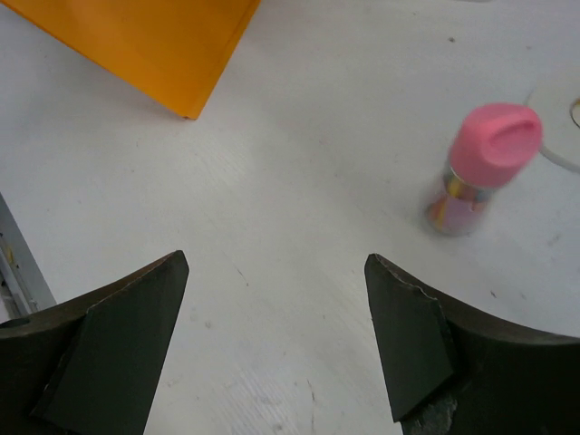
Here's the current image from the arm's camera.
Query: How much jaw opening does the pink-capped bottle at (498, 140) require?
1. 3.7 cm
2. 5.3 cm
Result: 1
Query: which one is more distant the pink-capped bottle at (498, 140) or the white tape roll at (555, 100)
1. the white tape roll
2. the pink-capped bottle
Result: 1
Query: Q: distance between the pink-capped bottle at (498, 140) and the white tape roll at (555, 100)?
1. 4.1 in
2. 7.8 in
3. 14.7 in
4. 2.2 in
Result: 2
